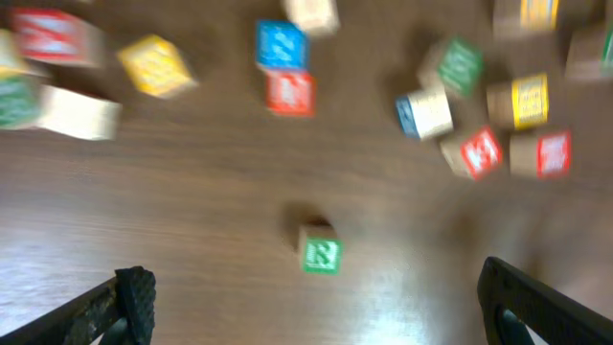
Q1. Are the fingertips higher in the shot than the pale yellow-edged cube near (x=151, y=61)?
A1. no

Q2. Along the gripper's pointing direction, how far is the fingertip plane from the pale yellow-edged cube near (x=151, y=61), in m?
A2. approx. 0.160 m

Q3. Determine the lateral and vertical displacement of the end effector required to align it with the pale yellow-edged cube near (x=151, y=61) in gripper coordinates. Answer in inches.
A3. 4.3 in to the left; 1.8 in up

